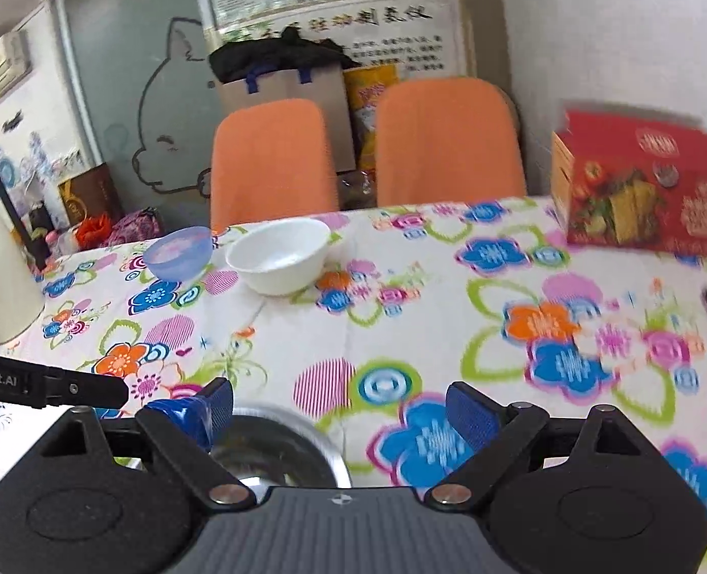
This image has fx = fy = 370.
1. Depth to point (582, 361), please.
That's 0.258 m.
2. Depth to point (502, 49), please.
That's 1.091 m.
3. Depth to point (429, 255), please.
That's 0.422 m.
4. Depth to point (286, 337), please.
That's 0.343 m.
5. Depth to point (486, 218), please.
That's 0.477 m.
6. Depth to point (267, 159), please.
That's 0.934 m.
